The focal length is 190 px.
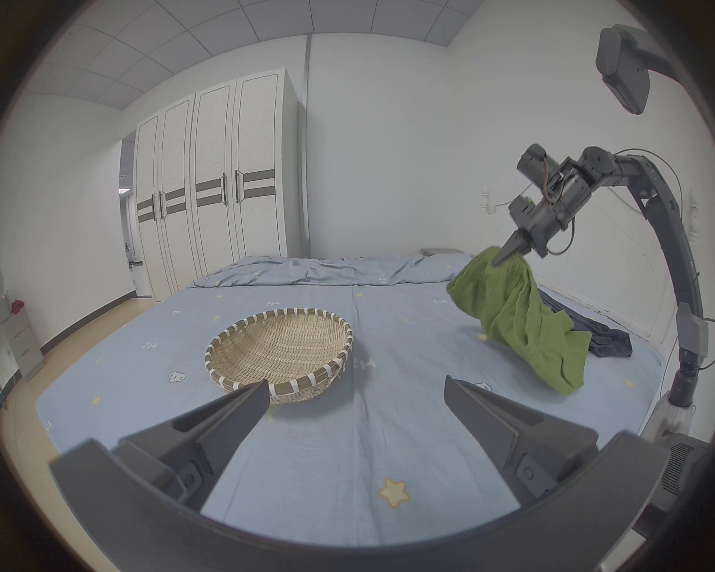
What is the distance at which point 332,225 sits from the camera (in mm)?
1803

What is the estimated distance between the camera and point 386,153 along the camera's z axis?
63.04 inches

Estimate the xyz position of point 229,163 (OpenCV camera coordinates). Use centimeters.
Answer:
(-92.5, -89.1, 109.4)

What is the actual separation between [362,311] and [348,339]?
0.871 feet

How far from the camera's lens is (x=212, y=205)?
117.9cm

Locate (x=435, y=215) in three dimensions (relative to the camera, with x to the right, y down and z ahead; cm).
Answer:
(79.7, -72.1, 181.8)

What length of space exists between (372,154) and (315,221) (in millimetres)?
842

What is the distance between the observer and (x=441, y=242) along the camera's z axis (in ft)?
6.26

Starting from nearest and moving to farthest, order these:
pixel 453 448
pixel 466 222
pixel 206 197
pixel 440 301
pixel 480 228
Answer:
pixel 453 448, pixel 440 301, pixel 206 197, pixel 480 228, pixel 466 222

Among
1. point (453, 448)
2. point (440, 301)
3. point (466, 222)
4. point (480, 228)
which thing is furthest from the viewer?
point (466, 222)

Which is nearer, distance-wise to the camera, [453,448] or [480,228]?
[453,448]

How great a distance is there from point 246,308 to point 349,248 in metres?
1.37

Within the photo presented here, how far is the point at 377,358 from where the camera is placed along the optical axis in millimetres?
399

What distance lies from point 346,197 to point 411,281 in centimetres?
122.9

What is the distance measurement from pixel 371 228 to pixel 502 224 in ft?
3.73

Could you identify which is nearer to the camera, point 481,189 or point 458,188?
point 481,189

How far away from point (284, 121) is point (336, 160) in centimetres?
61.7

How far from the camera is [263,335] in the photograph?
17.30 inches

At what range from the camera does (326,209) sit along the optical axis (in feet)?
5.75

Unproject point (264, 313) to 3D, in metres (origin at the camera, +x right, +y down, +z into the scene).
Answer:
(-0.224, 0.065, 0.440)

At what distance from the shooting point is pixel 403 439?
8.89 inches

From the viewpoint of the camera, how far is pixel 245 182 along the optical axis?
115.6cm

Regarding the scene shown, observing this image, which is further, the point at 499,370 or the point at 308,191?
the point at 308,191
